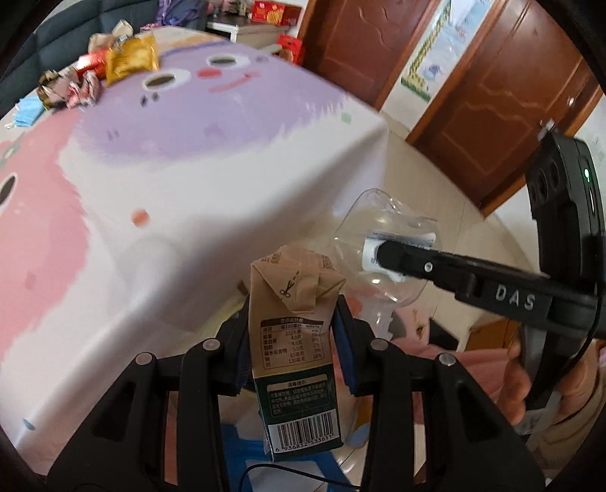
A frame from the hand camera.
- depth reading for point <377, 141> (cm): 28.1
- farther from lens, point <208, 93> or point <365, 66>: point <365, 66>
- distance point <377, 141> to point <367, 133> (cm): 2.5
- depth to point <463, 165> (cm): 161.7
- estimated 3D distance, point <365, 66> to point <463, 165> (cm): 124.8
